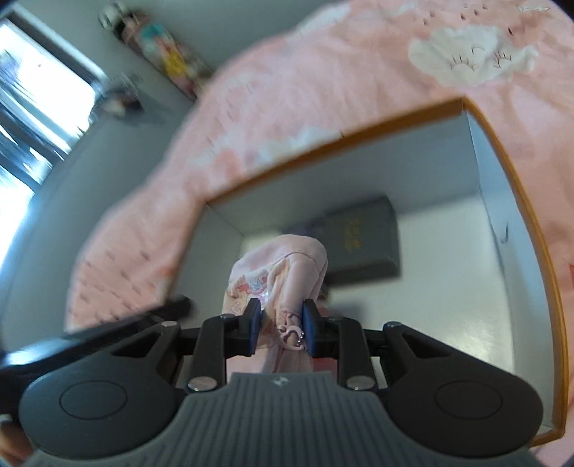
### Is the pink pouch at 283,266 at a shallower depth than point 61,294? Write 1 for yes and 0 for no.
1

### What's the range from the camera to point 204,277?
Point 204,277 appears at a camera distance of 29.3 cm.

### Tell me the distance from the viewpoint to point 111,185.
Along the camera's viewing axis, point 111,185 is 128.3 cm out.

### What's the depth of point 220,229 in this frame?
Measured from the camera, point 220,229 is 32.7 cm away.

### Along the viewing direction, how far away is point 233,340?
Point 233,340 lies at roughly 9.0 cm from the camera.

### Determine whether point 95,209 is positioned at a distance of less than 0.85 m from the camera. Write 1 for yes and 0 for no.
0

